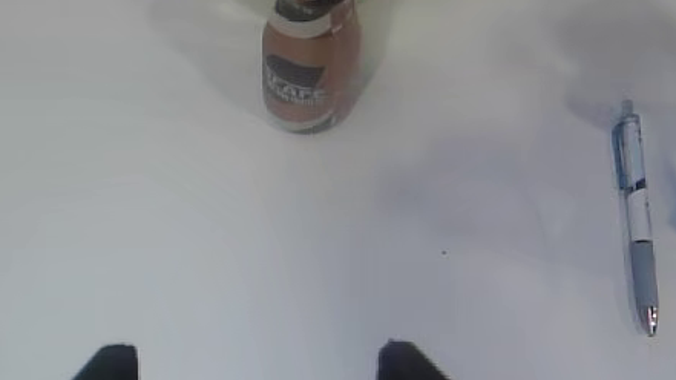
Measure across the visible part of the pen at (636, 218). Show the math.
True size: about 14.9 cm
Endpoints: (624, 103), (649, 335)
Size in pixels = sqrt((649 - 624)^2 + (335 - 103)^2) = 233 px
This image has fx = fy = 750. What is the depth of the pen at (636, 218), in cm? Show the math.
Distance from the camera = focal length * true size / size in pixels = 750 * 14.9 / 233 = 48.0 cm
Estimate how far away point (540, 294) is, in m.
0.451
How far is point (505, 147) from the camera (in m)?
0.483
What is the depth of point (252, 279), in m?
0.460
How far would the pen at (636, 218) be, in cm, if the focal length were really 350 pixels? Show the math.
Distance from the camera = focal length * true size / size in pixels = 350 * 14.9 / 233 = 22.4 cm
